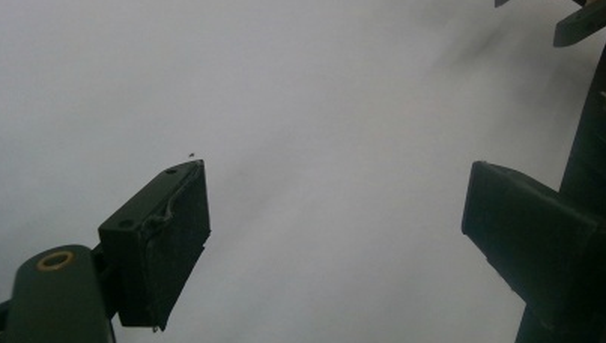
What's the depth to the white table at [299, 107]? Give it in m. A rough figure will do. Leave out the unit.

0.25

Which is nearer to us in this shot, the surface at [450, 98] or the surface at [95, 17]?

surface at [95, 17]

Checking: how far is the surface at [534, 304] from my camera right now? Give it in m. A rough figure will do. Leave out the unit.

0.08

Tell me the distance between the camera and the surface at [301, 265]. Give it in m. A rough figure will do. Leave out the unit.

0.19

what depth is the surface at [475, 20] at
Give it in m. A rough figure will do. Leave out the unit.

0.36

